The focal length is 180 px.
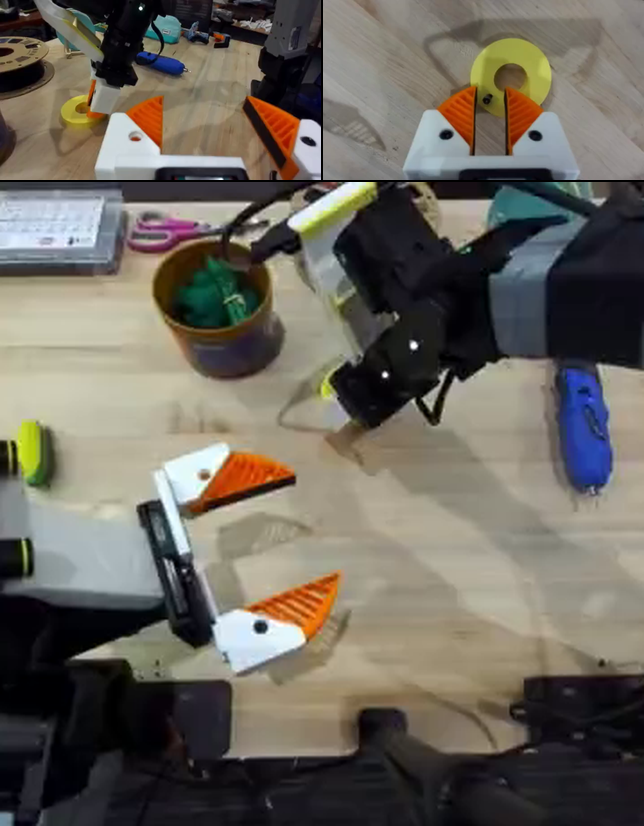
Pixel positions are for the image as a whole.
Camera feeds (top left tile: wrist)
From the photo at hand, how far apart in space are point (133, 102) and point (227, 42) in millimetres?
566

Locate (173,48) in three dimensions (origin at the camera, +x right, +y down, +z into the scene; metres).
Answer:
(0.057, -0.173, 0.729)

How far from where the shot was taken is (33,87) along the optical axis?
1.418 ft

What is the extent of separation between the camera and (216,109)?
44.8 cm

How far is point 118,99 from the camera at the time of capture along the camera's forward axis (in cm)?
43.7

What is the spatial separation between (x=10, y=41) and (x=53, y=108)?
25.3 centimetres

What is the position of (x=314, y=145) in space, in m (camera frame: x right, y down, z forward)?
(0.120, 0.042, 0.141)

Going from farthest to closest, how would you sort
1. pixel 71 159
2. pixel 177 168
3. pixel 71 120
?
pixel 71 120 > pixel 71 159 > pixel 177 168

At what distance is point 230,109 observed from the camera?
0.454m

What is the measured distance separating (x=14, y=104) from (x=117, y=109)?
0.215 metres

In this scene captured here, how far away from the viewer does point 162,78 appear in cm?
53.8

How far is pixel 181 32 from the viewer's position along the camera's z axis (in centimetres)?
85.9

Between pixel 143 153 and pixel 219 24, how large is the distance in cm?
187.0

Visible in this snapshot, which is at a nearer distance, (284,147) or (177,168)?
(177,168)

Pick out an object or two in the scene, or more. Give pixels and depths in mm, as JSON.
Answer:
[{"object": "brown filament spool", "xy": [15, 55], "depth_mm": 418}]

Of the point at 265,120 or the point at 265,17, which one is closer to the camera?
the point at 265,120

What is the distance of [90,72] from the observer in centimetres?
52.1

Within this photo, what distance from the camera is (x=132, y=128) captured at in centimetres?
13.7
